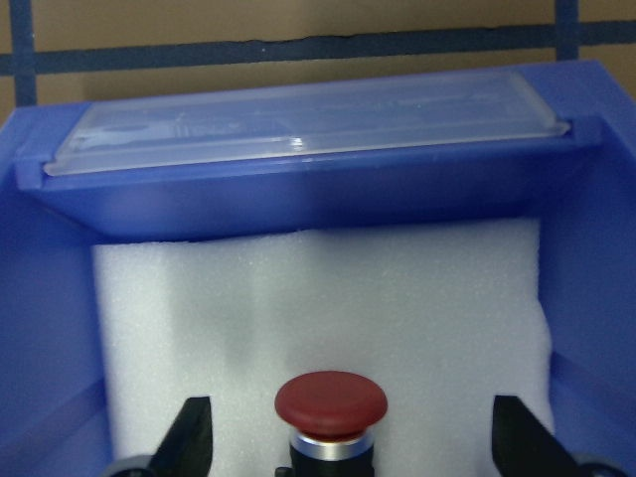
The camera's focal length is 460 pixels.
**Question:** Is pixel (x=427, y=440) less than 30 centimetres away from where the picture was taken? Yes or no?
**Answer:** Yes

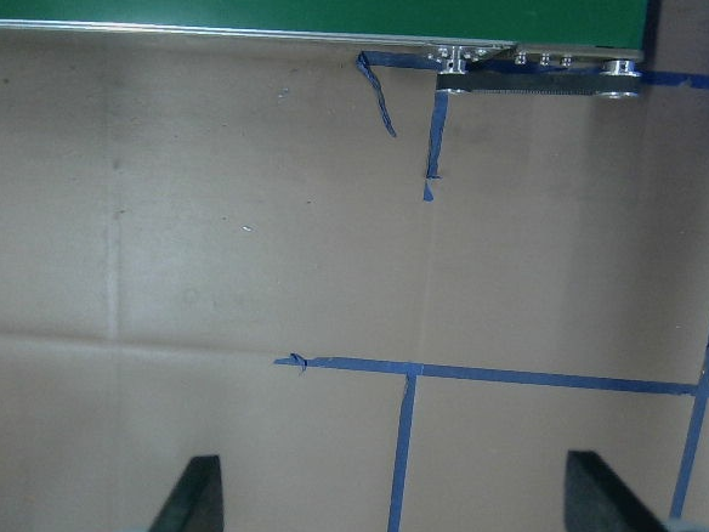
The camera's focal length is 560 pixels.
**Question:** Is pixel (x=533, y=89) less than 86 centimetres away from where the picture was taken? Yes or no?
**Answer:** Yes

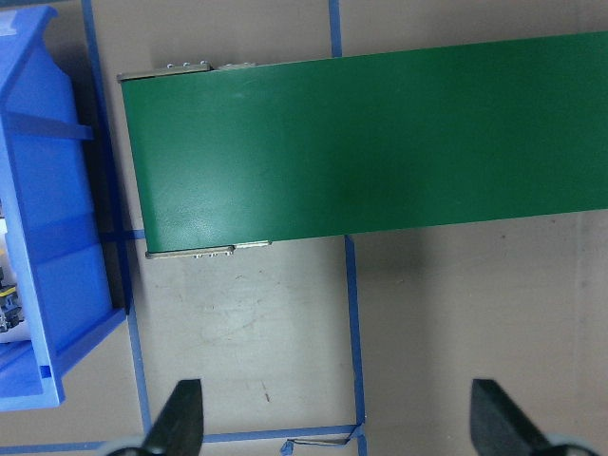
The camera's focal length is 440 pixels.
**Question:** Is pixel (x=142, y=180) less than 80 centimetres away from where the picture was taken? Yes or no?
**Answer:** Yes

